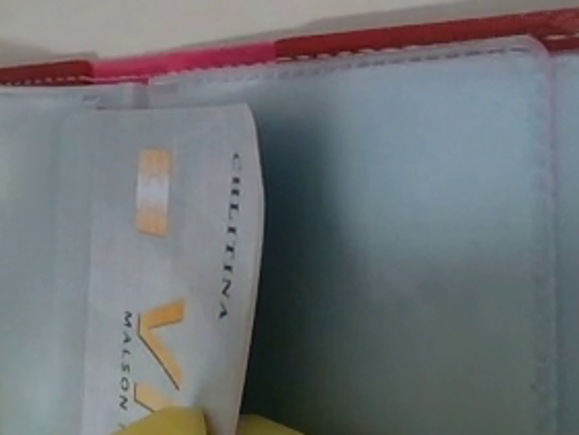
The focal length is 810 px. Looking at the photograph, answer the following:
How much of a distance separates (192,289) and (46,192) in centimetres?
3.9

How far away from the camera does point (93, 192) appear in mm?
116

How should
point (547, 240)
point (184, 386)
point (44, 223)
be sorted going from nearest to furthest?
point (547, 240)
point (184, 386)
point (44, 223)

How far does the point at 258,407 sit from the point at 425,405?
0.078 feet

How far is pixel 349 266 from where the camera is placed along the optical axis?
92 mm

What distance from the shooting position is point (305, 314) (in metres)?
0.10

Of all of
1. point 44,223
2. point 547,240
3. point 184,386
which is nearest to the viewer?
point 547,240

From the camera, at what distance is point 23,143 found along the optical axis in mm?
128

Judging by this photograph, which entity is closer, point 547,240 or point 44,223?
point 547,240

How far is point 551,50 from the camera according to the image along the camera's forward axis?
0.260 feet

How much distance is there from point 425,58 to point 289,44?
0.078ft

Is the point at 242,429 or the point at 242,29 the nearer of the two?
the point at 242,429

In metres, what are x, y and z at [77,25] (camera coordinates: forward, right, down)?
(0.134, -0.036, -0.033)

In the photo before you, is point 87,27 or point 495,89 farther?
point 87,27

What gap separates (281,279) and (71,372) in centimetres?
4.3

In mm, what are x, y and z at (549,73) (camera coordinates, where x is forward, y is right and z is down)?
(77, 24, -14)

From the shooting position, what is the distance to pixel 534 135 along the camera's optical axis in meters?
0.08

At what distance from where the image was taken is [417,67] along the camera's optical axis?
0.09 m

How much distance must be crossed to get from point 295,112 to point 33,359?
0.06m

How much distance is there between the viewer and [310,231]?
95mm

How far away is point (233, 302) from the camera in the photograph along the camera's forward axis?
9.3cm

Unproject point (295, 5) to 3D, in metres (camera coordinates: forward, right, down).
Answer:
(0.104, 0.001, -0.027)
